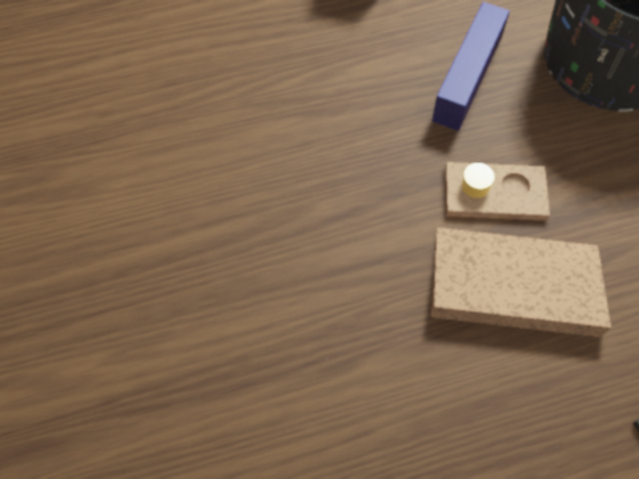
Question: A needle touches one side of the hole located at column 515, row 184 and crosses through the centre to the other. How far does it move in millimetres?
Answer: 26

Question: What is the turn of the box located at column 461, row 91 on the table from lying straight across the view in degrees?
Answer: 65

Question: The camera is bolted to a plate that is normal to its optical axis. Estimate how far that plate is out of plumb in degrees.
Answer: 62

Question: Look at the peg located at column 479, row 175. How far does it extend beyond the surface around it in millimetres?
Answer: 17

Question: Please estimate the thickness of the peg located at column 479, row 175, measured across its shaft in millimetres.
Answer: 26

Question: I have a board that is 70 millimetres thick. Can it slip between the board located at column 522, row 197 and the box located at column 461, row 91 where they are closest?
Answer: nope

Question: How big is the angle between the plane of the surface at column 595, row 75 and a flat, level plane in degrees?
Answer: 86

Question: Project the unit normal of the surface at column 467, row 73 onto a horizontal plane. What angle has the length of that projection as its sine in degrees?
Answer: 0

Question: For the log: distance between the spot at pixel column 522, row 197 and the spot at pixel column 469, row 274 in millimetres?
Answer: 95

